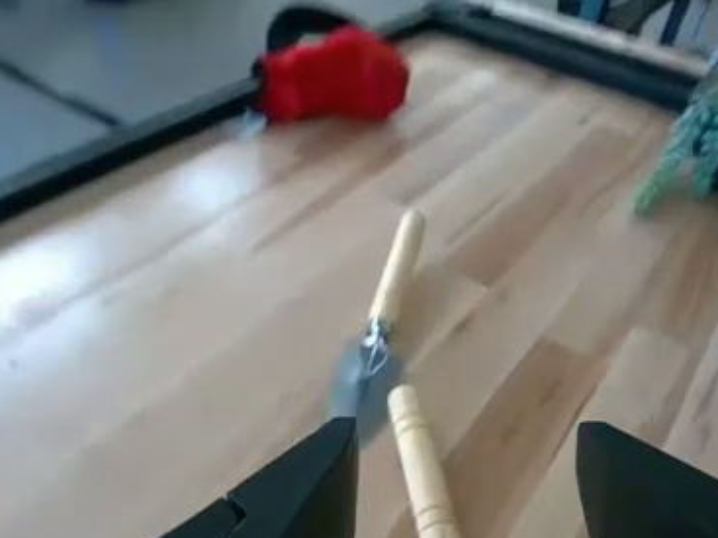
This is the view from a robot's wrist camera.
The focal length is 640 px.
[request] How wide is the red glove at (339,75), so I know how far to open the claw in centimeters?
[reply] The red glove at (339,75) is approximately 6.5 cm in width.
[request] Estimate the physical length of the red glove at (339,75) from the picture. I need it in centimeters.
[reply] Measured along its longest side, the red glove at (339,75) is about 12.2 cm.
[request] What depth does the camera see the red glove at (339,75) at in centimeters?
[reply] In this image, the depth of the red glove at (339,75) is roughly 52.3 cm.
